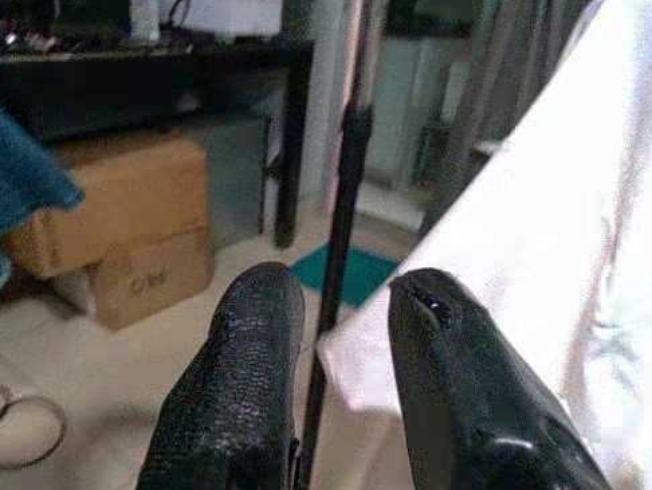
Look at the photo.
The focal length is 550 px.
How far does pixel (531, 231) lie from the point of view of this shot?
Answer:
Estimated at 311 millimetres.
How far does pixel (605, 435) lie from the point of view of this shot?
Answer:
Estimated at 292 millimetres.
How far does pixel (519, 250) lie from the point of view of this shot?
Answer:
Estimated at 314 millimetres.
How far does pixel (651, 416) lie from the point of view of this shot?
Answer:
Estimated at 285 millimetres.
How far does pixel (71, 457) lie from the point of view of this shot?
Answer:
Estimated at 995 millimetres.
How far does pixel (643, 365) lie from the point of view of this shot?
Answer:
Estimated at 291 millimetres.
